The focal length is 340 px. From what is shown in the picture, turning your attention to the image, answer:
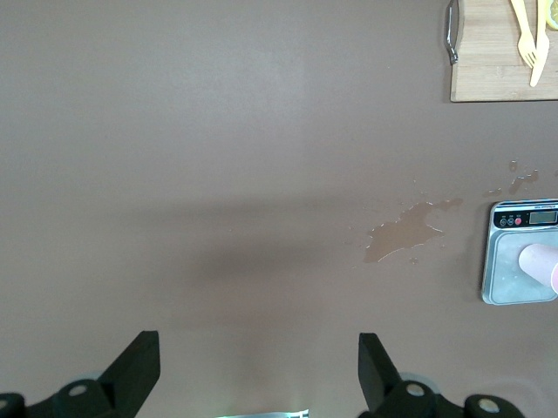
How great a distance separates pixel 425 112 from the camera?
574 mm

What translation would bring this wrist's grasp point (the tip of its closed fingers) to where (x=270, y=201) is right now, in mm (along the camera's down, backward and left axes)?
(-81, -419, 9)

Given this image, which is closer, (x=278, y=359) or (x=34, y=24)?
(x=34, y=24)

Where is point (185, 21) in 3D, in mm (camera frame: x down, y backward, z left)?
(-290, -507, 146)

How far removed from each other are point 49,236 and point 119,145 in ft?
0.644

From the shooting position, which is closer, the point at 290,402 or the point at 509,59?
the point at 509,59

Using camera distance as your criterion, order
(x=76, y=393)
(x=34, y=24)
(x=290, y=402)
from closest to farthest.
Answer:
(x=76, y=393)
(x=34, y=24)
(x=290, y=402)

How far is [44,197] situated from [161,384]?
0.400m

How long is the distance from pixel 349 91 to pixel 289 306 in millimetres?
395

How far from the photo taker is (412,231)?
62.2 centimetres

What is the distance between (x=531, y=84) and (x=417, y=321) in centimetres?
47.2

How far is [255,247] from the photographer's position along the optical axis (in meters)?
0.599

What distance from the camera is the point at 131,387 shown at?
0.123 meters

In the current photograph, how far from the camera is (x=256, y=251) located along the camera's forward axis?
23.65 inches

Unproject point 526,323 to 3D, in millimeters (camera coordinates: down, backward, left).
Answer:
(230, -693, -506)

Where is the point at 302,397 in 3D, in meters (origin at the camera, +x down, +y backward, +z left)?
(0.375, -0.681, -0.041)

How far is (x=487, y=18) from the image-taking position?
0.538 m

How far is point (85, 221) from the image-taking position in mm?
561

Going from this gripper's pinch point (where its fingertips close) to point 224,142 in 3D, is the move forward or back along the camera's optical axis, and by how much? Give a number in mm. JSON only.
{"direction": "forward", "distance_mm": 389}

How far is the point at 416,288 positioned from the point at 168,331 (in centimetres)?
47.4

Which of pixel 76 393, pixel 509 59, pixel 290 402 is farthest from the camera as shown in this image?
pixel 290 402

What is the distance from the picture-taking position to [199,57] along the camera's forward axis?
20.49 inches

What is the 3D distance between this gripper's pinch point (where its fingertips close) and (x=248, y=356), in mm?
532

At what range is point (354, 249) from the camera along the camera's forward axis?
61.8 cm

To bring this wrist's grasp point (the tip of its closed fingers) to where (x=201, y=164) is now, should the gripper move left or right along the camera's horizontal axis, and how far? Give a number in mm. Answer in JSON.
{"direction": "left", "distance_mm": 122}

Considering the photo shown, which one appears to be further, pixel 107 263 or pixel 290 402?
pixel 290 402

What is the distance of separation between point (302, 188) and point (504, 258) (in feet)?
1.294
